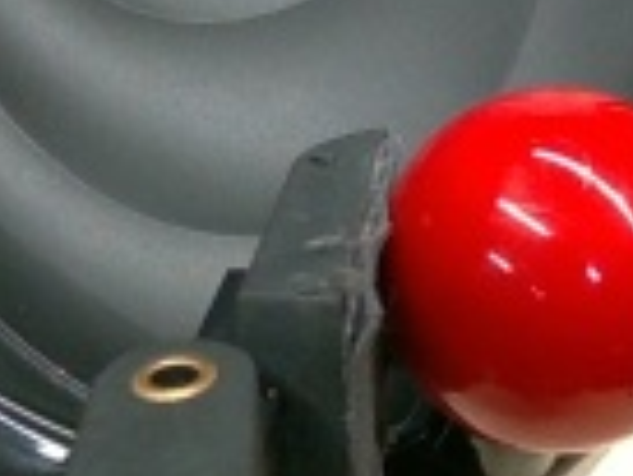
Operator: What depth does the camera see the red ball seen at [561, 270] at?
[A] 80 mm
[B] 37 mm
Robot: A
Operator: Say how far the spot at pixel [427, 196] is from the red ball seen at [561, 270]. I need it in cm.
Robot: 1.4 cm
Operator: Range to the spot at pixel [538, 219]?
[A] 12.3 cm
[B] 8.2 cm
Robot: B
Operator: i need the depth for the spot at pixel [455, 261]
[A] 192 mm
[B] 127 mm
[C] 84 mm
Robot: C
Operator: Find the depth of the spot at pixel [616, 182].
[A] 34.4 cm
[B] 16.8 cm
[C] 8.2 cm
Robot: C
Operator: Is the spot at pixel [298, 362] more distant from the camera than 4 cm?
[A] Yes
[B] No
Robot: A
